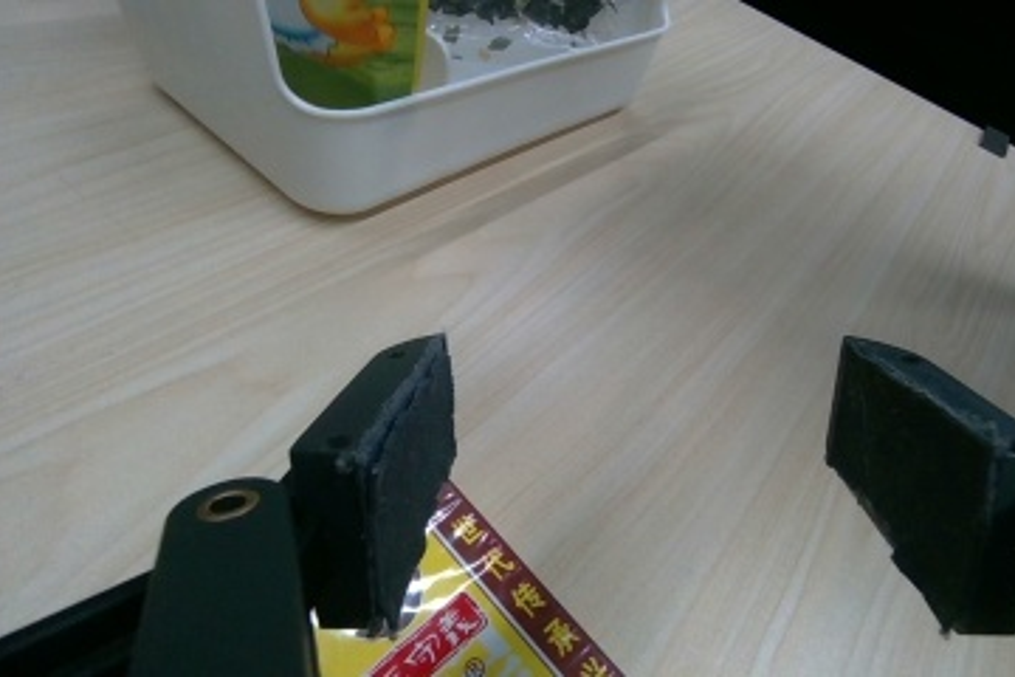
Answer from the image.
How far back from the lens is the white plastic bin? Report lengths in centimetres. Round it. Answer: 20 cm
